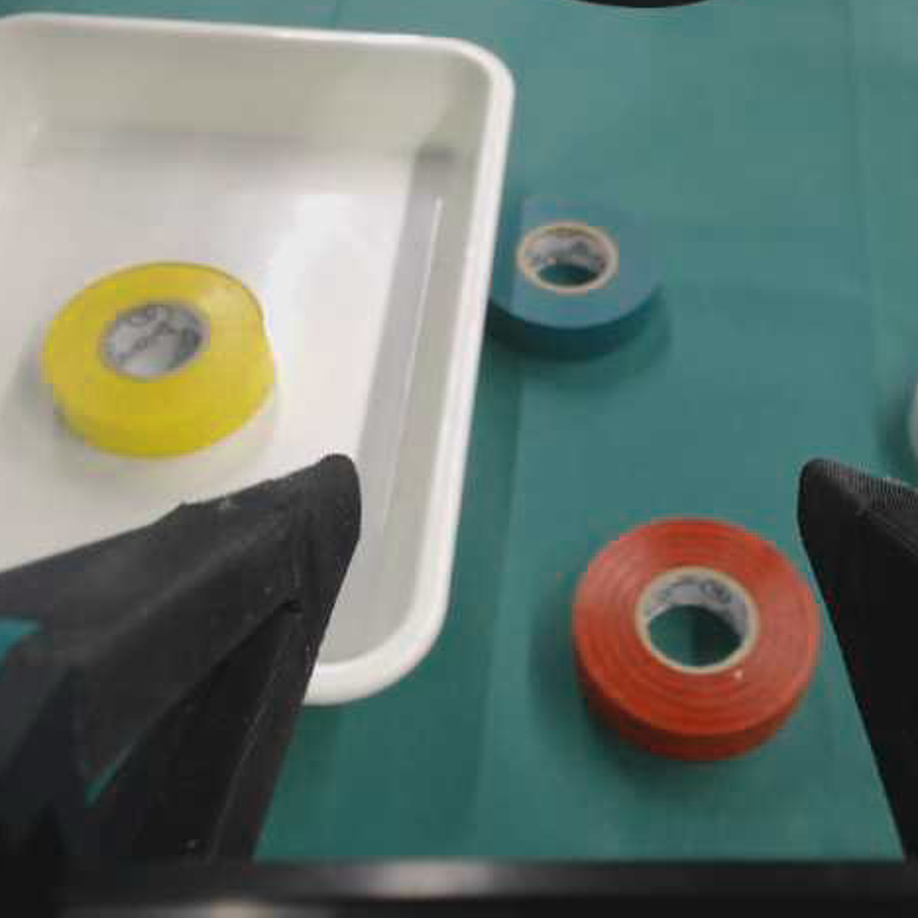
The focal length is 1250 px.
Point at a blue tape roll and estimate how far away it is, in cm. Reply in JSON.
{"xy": [576, 297], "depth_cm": 45.4}
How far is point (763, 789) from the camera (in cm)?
36.2
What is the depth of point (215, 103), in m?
0.514
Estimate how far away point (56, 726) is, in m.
0.091
